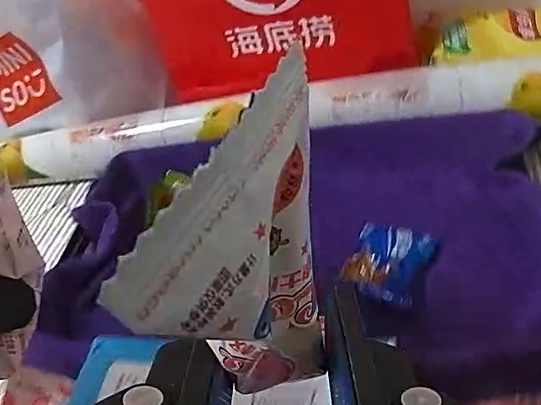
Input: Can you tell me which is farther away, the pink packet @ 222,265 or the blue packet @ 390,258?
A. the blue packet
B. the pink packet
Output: A
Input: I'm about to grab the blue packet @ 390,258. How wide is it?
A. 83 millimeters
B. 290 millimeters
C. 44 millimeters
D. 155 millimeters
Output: C
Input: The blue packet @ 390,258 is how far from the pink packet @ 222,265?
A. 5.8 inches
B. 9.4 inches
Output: B
